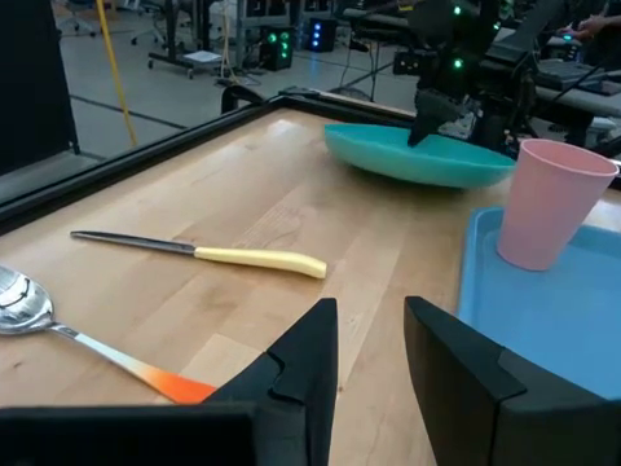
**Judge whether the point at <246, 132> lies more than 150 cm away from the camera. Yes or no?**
No

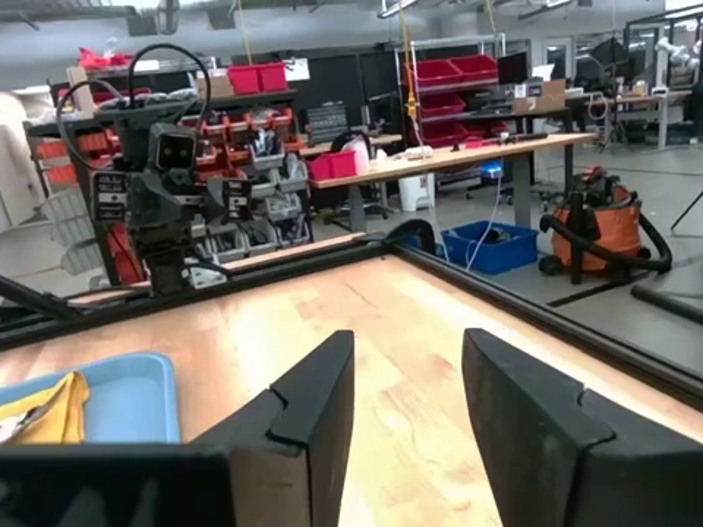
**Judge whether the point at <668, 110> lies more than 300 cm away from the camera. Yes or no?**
Yes

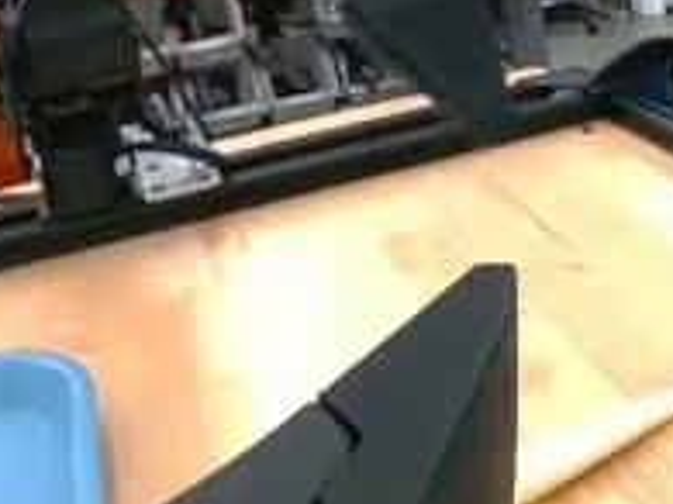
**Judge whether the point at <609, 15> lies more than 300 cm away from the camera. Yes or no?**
Yes

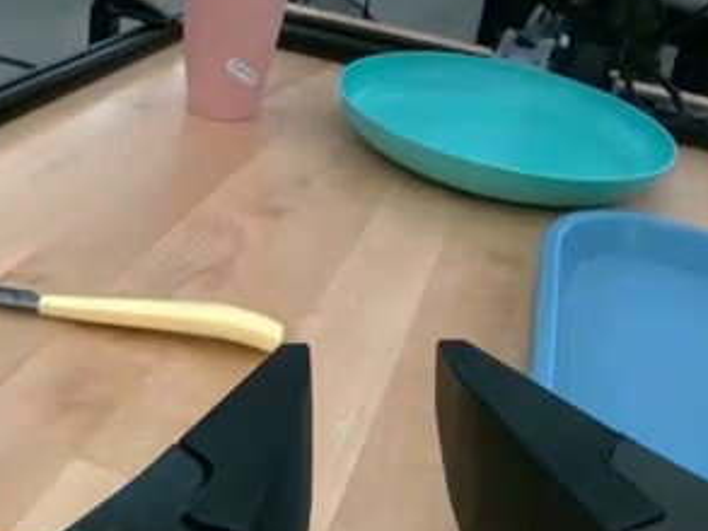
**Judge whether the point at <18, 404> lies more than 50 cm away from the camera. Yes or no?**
No

